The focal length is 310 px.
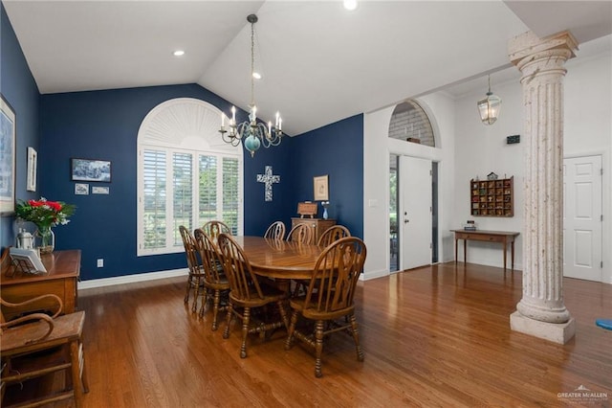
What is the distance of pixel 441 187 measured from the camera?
240 inches

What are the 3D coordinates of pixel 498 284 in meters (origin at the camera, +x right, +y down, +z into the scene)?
(2.78, 1.17, 4.46)

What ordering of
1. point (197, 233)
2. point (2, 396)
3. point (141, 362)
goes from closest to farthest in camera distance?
point (2, 396), point (141, 362), point (197, 233)

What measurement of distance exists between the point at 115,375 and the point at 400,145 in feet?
16.0

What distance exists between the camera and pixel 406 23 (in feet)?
9.83

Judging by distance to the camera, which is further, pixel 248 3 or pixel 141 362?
pixel 248 3

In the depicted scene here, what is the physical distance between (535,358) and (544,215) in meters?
1.17

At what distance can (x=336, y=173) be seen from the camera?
5324 mm

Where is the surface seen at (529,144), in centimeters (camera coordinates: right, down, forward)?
(202, -54, 280)

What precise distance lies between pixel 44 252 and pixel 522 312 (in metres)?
4.63

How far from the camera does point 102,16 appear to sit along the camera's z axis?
2.69 m

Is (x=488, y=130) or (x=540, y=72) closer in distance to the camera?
(x=540, y=72)

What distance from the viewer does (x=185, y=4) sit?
9.21ft

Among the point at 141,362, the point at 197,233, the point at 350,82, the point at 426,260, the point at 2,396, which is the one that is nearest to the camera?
the point at 2,396

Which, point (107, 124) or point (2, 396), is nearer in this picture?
point (2, 396)

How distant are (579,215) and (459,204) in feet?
6.14

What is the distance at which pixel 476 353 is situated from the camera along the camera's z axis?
7.99ft

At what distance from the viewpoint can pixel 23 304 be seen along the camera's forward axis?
1.87 metres

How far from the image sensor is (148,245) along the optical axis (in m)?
4.90

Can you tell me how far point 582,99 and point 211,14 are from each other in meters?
5.47

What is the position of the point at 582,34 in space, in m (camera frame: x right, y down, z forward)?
(2.28, -1.39, 2.55)

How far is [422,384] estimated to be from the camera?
2033mm

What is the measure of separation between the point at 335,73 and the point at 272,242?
2344 millimetres
